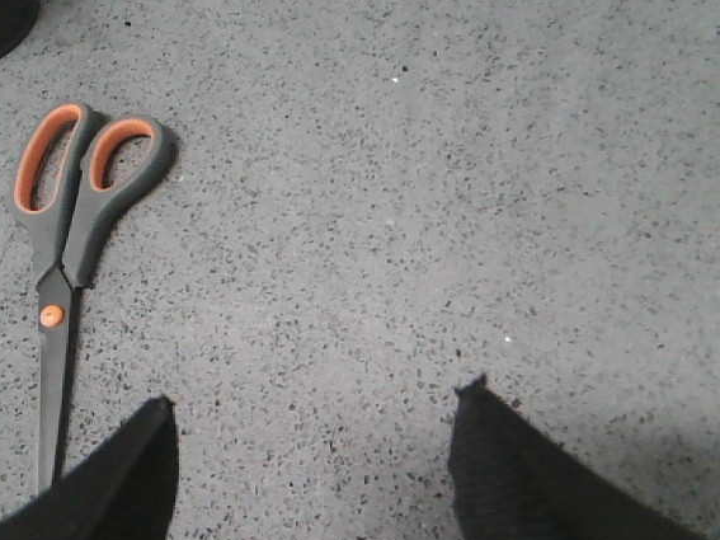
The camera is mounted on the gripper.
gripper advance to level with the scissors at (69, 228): 18.6 cm
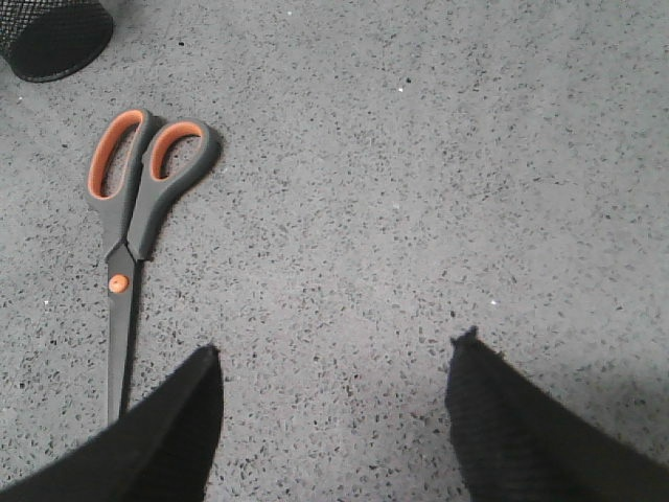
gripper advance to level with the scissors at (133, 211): 18.4 cm
